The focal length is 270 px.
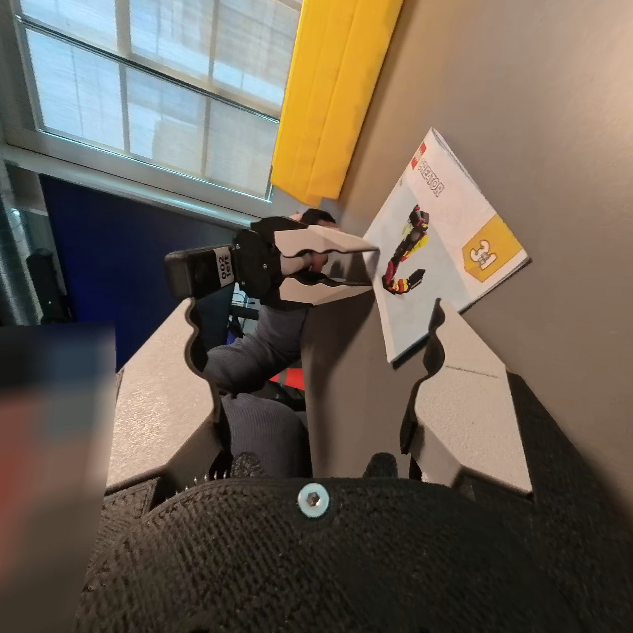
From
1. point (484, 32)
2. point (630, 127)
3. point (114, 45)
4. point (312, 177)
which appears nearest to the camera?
point (630, 127)

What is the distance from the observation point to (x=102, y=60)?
2145 millimetres

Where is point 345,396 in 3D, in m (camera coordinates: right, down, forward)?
(0.028, 0.077, 0.255)

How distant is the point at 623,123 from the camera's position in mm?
88

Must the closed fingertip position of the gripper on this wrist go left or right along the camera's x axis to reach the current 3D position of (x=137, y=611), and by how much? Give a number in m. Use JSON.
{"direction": "left", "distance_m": 0.026}

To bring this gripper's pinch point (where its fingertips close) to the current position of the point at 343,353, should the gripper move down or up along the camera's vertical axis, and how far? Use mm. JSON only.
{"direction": "down", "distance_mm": 52}

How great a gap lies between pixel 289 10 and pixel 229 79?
0.681 meters

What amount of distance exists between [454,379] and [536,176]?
10.0 cm

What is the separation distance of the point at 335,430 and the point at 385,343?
0.378 feet

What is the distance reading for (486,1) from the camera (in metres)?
0.164

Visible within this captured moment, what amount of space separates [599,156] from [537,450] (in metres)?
0.104

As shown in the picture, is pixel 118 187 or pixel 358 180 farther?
pixel 118 187

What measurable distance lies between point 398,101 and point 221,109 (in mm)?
2876

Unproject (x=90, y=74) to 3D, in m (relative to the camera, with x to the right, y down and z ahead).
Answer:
(-1.857, -1.993, 2.182)

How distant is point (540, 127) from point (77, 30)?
3.443 m

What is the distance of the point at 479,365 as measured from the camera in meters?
0.086

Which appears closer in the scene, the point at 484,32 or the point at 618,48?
the point at 618,48

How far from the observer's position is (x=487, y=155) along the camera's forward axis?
142 mm

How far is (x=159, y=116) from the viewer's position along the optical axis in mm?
2392

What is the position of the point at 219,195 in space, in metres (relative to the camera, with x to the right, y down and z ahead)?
(-1.010, -1.259, 2.753)

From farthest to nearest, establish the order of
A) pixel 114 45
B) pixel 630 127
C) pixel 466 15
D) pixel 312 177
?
pixel 114 45 → pixel 312 177 → pixel 466 15 → pixel 630 127

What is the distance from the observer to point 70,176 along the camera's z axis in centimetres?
231.0

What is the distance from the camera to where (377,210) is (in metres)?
0.261

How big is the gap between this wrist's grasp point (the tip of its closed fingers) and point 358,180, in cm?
24.2

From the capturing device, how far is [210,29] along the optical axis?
2.113 meters

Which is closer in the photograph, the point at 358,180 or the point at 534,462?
the point at 534,462

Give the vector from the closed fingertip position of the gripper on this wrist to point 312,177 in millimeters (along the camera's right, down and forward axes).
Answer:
(-6, -182, 221)
